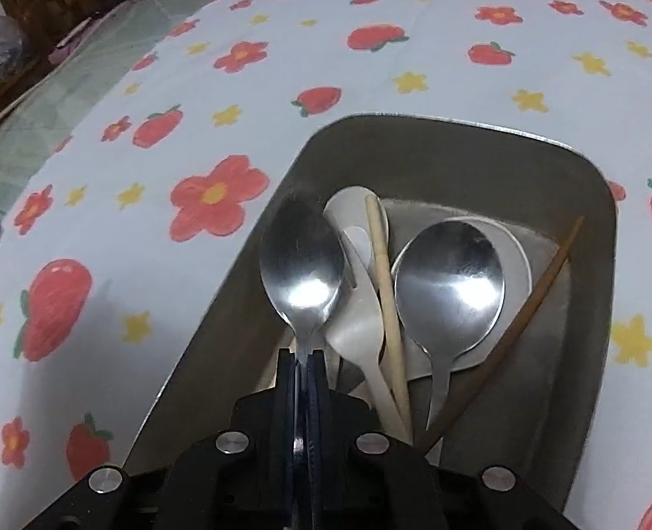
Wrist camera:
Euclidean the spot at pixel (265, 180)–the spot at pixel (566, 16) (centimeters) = 31.8
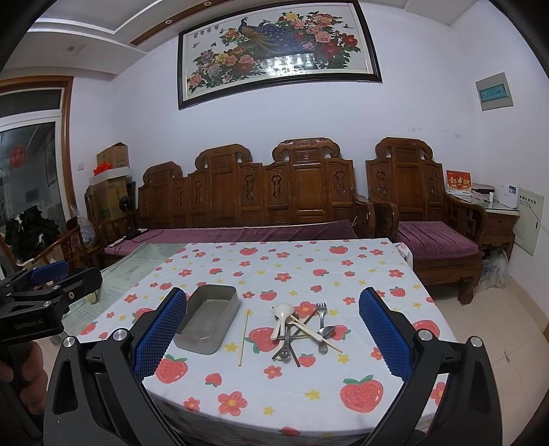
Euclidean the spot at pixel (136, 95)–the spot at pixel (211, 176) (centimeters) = 150.4
